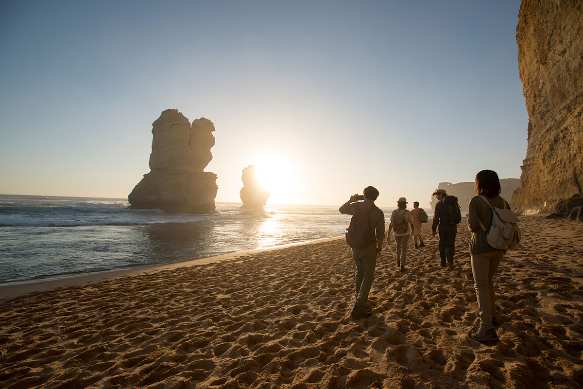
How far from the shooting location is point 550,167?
17859mm

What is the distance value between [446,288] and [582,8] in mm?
19792

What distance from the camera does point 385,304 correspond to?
428 cm

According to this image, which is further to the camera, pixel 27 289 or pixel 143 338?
pixel 27 289

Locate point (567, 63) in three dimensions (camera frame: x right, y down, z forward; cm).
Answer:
(1794, -852, 1533)

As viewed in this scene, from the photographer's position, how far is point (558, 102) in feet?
55.6

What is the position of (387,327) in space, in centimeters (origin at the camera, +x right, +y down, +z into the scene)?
(141, 195, 346)

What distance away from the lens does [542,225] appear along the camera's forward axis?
12.5m

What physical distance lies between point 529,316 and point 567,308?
0.70m

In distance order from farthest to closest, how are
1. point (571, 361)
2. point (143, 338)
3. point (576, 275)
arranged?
1. point (576, 275)
2. point (143, 338)
3. point (571, 361)

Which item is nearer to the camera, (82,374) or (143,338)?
(82,374)

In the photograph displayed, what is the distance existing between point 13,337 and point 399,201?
823 cm

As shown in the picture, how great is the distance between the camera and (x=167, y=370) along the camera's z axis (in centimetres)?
283

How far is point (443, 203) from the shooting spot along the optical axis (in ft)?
21.3

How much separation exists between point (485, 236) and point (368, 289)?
71.4 inches

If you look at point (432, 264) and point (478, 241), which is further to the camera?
point (432, 264)

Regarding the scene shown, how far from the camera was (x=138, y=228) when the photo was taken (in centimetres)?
2077

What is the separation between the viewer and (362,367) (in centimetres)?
264

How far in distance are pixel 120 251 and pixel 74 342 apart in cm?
932

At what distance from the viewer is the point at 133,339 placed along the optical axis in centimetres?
362

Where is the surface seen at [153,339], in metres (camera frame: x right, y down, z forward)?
(-2.10, 2.20, 3.59)

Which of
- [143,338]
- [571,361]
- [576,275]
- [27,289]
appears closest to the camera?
[571,361]

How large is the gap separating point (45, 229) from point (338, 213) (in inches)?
2255
